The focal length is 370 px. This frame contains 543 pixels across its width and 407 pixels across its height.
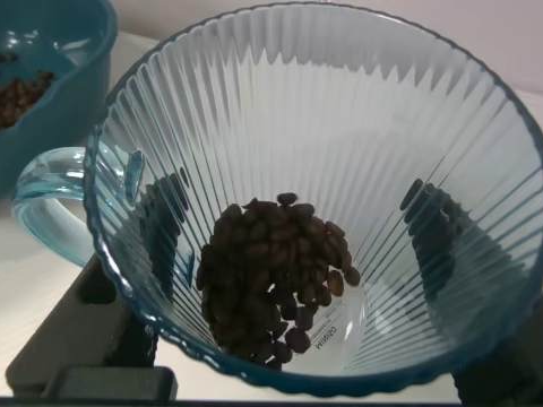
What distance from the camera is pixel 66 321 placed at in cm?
7.3

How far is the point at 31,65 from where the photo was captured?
31.0cm

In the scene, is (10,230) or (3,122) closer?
(10,230)

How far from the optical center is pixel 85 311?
0.075m

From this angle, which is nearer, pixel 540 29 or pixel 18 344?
pixel 18 344

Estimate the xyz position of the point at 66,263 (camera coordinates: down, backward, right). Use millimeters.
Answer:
(39, -232, -132)

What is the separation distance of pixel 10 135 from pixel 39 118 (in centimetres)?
1.8

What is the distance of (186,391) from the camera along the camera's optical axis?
7.94 inches

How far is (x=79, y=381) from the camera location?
6.1 cm

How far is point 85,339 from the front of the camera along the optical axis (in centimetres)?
7.0

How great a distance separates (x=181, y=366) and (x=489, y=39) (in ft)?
1.154

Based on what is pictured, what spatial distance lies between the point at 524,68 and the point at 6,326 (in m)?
0.445

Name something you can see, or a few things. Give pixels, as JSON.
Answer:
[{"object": "cup", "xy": [302, 113]}]

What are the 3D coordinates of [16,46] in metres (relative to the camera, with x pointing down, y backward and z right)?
(-0.137, -0.315, -0.223)

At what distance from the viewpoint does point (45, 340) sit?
0.069 metres

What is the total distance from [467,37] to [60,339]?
1.209ft

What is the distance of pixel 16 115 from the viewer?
27.6 centimetres

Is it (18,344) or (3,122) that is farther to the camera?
(3,122)
